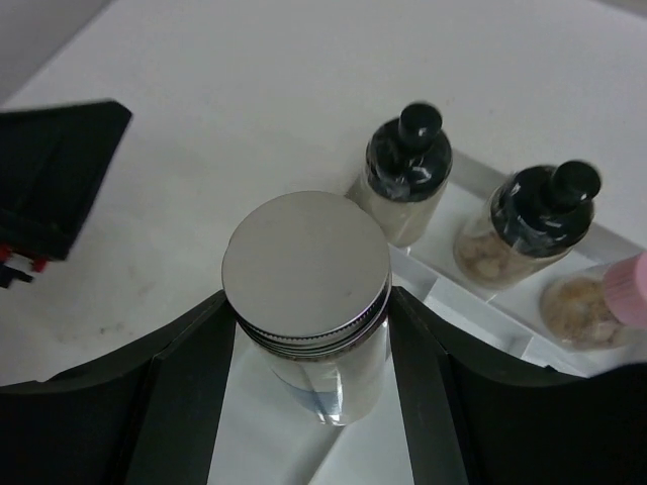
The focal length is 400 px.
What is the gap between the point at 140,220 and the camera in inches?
14.94

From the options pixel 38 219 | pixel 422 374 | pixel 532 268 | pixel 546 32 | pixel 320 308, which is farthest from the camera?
pixel 546 32

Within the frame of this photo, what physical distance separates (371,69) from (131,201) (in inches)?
11.19

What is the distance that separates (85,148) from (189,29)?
1.152 ft

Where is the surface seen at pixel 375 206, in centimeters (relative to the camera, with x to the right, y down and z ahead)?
(3.7, -2.9, 29.4)

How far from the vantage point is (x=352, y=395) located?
0.18 meters

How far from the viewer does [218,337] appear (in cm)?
12.1

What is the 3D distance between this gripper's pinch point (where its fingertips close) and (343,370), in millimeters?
29

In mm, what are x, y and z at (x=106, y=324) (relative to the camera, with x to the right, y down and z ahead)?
(-192, 69, 347)

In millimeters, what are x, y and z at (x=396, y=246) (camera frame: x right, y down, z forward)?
(62, 0, 348)

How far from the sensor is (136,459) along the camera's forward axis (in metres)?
0.07

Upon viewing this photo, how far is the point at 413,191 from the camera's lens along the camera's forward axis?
0.26 m

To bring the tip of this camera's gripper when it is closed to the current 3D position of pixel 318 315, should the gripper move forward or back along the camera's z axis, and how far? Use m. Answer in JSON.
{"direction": "back", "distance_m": 0.030}

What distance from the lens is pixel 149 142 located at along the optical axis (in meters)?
0.41

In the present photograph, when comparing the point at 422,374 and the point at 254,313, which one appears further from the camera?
the point at 254,313

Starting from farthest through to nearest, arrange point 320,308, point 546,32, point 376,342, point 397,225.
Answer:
point 546,32, point 397,225, point 376,342, point 320,308

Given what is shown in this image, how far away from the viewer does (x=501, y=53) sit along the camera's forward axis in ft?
1.40

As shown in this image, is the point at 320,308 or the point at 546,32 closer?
the point at 320,308

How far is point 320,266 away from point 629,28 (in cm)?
51.1

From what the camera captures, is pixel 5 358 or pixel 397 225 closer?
pixel 397 225

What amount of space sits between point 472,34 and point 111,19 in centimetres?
42.5

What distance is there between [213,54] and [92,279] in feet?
0.91

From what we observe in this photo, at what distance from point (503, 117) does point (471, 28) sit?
0.400 ft

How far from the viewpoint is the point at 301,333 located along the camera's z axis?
0.384 feet

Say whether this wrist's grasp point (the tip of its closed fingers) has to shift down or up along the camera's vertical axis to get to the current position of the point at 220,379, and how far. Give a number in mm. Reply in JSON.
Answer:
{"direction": "down", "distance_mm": 22}

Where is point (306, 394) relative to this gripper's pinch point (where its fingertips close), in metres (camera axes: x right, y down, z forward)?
(-0.003, 0.045, 0.021)

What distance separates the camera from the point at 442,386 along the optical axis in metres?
0.08
